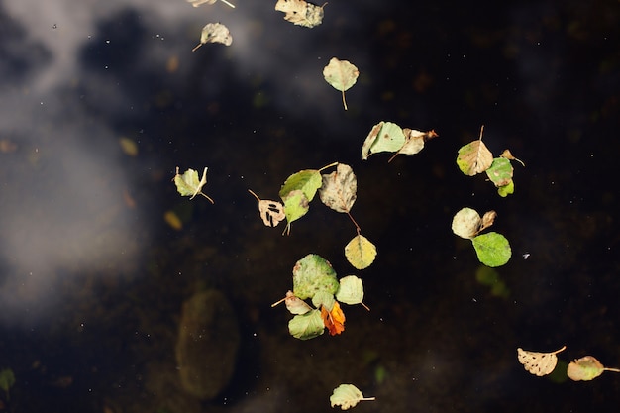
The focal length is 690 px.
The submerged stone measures 3 inches across.
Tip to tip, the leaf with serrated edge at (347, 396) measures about 2 inches.
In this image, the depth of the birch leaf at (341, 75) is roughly 35 inches.
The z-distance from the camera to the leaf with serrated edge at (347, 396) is 36 inches.
